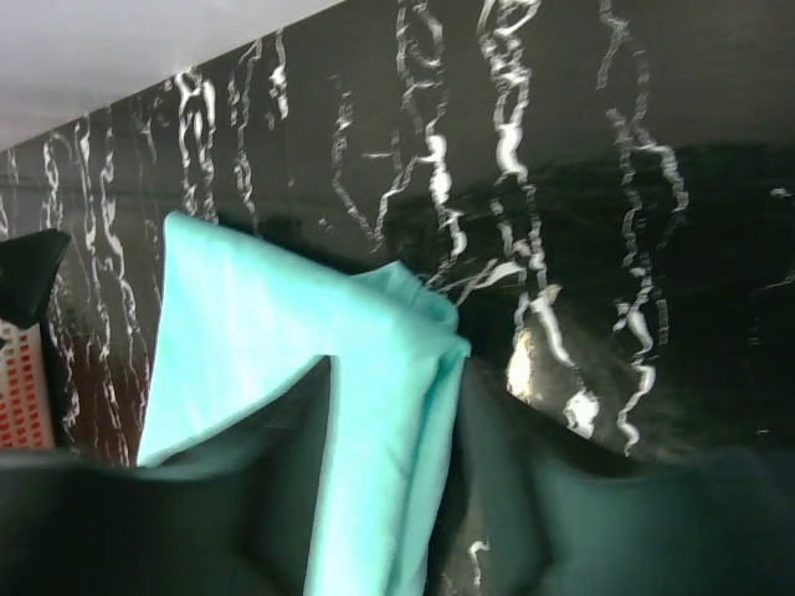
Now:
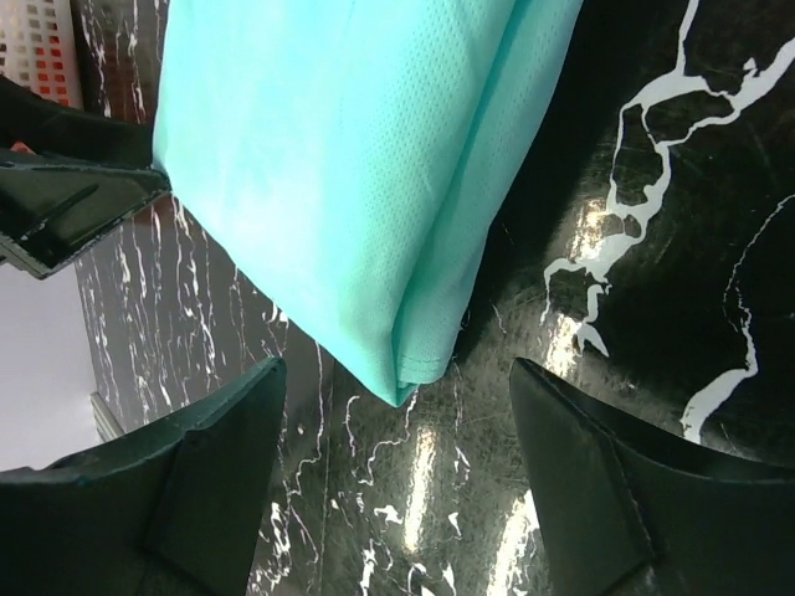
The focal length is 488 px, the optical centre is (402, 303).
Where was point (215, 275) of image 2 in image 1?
hidden
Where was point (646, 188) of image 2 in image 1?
hidden
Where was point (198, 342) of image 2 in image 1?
out of view
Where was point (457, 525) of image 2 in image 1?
out of view
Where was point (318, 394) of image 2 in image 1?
out of view
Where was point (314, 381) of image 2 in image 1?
out of view
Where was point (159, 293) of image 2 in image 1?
hidden
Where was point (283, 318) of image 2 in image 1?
hidden
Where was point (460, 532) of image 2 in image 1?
out of view
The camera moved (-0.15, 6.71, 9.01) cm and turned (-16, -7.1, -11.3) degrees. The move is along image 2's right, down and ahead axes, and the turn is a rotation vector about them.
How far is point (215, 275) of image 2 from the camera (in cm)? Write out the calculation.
Match in image 1: hidden, so can't triangulate
Estimated depth ≈ 34.5 cm
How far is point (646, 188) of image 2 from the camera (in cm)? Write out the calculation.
Match in image 1: hidden, so can't triangulate
Estimated depth ≈ 13.1 cm
